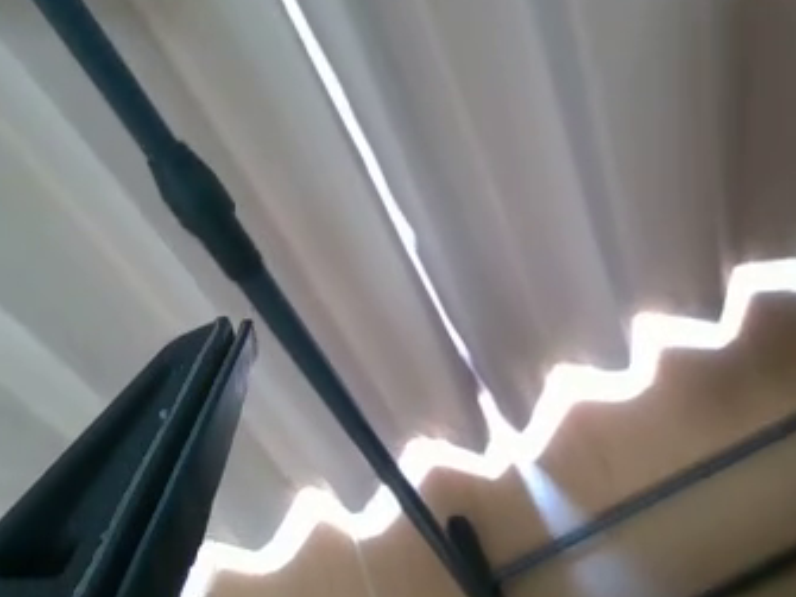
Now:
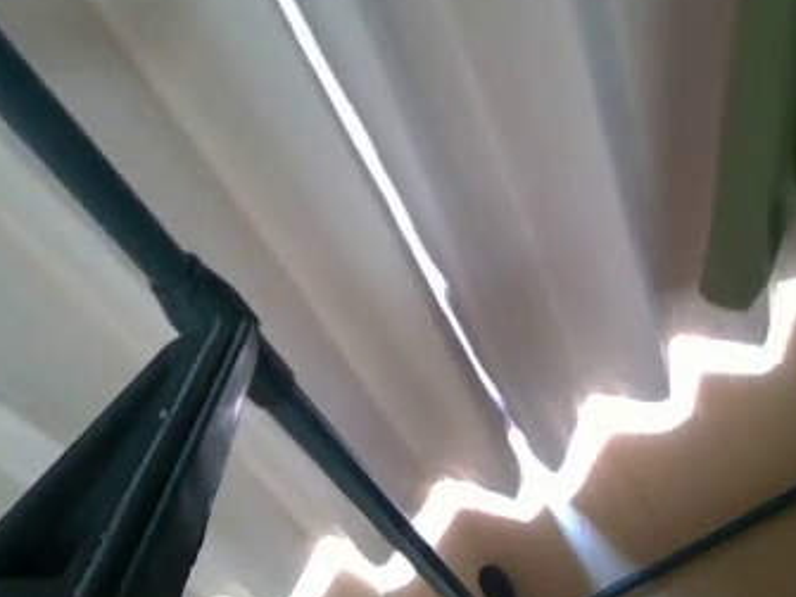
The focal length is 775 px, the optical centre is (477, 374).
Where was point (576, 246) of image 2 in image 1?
[533, 212]
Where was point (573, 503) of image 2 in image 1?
[537, 462]
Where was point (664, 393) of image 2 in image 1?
[625, 364]
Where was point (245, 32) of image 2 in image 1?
[244, 5]
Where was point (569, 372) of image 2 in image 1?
[537, 342]
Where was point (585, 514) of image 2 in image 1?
[548, 472]
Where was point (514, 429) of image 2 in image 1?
[484, 393]
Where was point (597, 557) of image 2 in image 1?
[556, 510]
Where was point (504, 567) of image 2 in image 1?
[471, 518]
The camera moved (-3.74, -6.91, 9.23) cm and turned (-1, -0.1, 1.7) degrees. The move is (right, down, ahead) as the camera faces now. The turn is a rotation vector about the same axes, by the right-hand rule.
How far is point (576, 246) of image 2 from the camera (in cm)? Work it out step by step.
Match in image 1: (533, 212)
Lens distortion: small
With the camera's turn undone = (533, 212) rotated by (1, 0.1, -1.7) degrees = (530, 196)
Shift in y = 196 - 246 = -50 px
Pixels from centre = 196 - 374 = -178 px
Depth = (focal length * move down - pixels from centre * move ahead) / shift = (775 * (-6.91) - (-178) * 9.23) / (-50) = (-5355.25 - (-1642.94)) / (-50) = -3712.31 / (-50) = 74.2 cm
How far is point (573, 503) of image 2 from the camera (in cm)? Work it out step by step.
Match in image 1: (537, 462)
Lens distortion: small
With the camera's turn undone = (537, 462) rotated by (1, 0.1, -1.7) degrees = (541, 447)
Shift in y = 447 - 503 = -56 px
Pixels from centre = 447 - 374 = 73 px
Depth = (focal length * move down - pixels from centre * move ahead) / shift = (775 * (-6.91) - 73 * 9.23) / (-56) = (-5355.25 - 673.79) / (-56) = -6029.04 / (-56) = 107.7 cm
